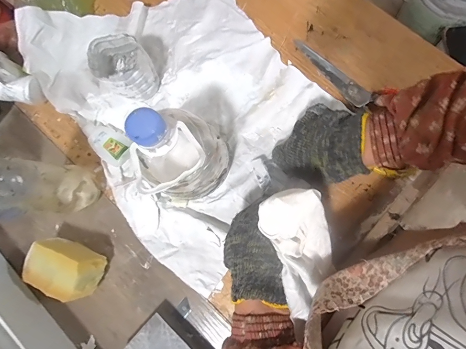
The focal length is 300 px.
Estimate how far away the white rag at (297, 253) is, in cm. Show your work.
Edge pixels: (277, 192), (307, 320)
Physical span ≈ 12.4 cm
Span in pixels = √((307 − 277)² + (320 − 192)²) = 131 px
Distance = focal length × physical span ÷ span in pixels = 300 × 12.4 ÷ 131 = 28.4 cm
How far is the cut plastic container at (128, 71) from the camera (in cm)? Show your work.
Edge pixels: (88, 66), (154, 66)
Physical span ≈ 8.8 cm
Span in pixels = 154 − 88 = 66 px
Distance = focal length × physical span ÷ span in pixels = 300 × 8.8 ÷ 66 = 40.0 cm
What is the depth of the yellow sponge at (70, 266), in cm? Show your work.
Edge pixels: (27, 252), (97, 287)
Physical span ≈ 9.7 cm
Span in pixels = √((97 − 27)² + (287 − 252)²) = 78 px
Distance = focal length × physical span ÷ span in pixels = 300 × 9.7 ÷ 78 = 37.3 cm
